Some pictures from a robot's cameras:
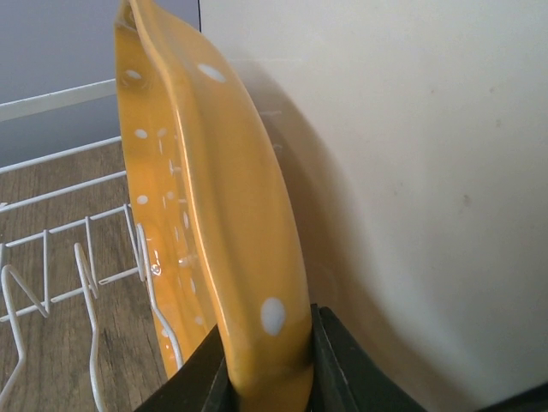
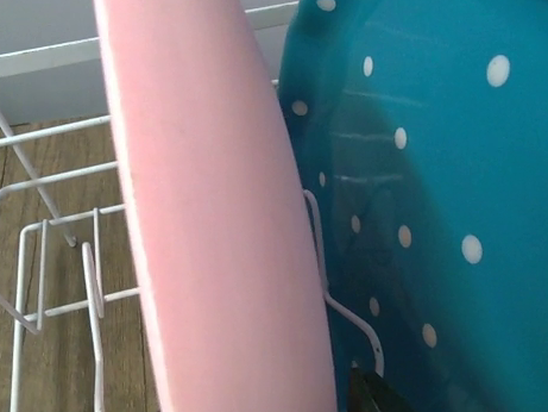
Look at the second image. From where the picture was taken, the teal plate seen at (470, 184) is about 12.4 centimeters away.
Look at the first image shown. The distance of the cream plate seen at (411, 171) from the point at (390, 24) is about 3.4 centimeters.
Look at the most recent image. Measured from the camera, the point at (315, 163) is 22.4 centimeters away.
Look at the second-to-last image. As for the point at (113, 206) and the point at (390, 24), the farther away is the point at (113, 206).
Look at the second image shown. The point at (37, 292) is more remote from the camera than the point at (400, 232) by 10.4 centimeters.
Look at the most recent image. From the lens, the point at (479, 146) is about 11.9 centimeters away.
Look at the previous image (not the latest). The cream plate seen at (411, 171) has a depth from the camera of 7.9 centimeters.
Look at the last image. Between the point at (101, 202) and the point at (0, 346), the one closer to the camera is the point at (0, 346).
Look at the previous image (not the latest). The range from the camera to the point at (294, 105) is 12.0 centimeters.
